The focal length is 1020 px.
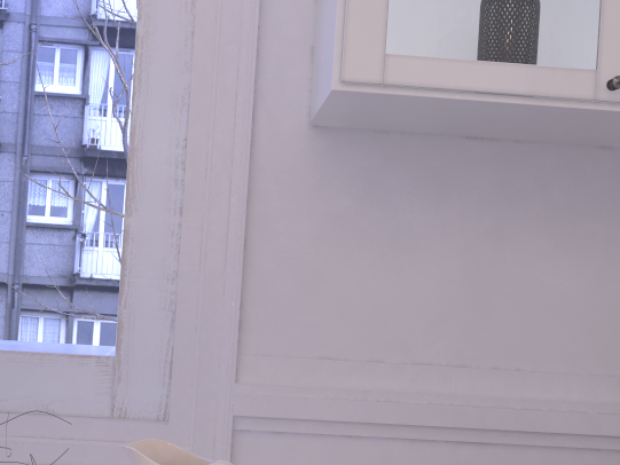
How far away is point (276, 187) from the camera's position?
5.86 feet

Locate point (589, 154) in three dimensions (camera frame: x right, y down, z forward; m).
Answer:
(0.50, -0.14, 1.83)

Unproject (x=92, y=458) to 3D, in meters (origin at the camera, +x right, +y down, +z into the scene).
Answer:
(-0.38, 0.39, 1.74)

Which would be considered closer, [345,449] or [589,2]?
[589,2]

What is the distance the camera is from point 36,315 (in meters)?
5.02

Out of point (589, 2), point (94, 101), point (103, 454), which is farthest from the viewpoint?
point (94, 101)

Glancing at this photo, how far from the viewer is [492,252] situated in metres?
1.82

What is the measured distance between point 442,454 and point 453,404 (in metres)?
0.09

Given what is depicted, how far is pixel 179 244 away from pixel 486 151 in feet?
1.87

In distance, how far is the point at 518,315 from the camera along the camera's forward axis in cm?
182

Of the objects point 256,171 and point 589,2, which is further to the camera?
point 256,171

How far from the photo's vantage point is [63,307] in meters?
5.03

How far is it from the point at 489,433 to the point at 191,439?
0.52 metres

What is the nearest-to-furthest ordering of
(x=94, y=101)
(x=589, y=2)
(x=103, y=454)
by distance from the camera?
(x=589, y=2)
(x=103, y=454)
(x=94, y=101)

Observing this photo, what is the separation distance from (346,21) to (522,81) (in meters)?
0.26

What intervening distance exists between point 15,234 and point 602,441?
3.79 meters

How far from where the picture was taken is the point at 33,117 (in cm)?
504

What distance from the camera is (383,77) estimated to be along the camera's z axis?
141cm

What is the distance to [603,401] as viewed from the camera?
181cm

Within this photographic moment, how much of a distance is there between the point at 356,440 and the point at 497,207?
483mm

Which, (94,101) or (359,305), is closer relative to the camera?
(359,305)

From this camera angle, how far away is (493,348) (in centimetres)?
181

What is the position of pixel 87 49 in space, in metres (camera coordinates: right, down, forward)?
(-1.11, -0.91, 5.07)
